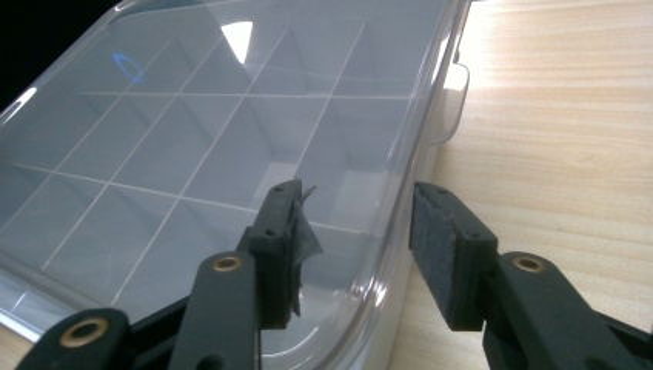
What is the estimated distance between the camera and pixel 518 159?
0.655 feet

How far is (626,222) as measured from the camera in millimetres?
164

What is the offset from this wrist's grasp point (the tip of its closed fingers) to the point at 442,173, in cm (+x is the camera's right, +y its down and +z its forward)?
(6.5, -1.4, 9.8)

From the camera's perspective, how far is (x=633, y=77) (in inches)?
8.14

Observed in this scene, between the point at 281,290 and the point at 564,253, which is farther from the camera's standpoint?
the point at 564,253

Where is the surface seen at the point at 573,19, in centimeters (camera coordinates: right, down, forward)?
(18.5, -12.3, 24.8)

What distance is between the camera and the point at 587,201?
17.4cm

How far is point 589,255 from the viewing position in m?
0.161

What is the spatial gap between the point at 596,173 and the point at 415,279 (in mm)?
115

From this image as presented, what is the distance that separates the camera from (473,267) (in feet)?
0.238

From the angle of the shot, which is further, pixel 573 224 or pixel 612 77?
pixel 612 77

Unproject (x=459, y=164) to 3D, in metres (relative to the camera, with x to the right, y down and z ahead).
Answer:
(0.084, -0.013, 0.210)

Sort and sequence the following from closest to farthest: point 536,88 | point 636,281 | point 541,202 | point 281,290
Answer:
point 281,290 → point 636,281 → point 541,202 → point 536,88

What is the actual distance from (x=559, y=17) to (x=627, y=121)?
109 mm

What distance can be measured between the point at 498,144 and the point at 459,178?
3.4 cm

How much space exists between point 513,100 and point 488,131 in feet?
0.100

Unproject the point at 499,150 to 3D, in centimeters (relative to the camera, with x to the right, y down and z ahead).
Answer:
(10.8, -2.1, 20.7)

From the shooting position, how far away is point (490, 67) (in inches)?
9.69

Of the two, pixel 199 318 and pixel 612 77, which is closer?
pixel 199 318

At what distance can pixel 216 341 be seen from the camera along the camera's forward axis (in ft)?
0.165

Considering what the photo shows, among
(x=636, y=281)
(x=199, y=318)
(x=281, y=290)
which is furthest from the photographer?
(x=636, y=281)

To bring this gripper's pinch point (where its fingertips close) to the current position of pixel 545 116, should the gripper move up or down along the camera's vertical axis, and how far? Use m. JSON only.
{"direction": "up", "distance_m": 0.050}

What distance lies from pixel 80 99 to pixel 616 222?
1.214 feet

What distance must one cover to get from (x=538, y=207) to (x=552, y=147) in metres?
0.043

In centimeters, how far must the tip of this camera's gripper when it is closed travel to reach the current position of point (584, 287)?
12.6

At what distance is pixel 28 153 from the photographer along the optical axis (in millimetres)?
249

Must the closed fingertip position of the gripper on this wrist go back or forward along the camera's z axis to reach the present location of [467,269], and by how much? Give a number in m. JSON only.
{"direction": "back", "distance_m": 0.039}
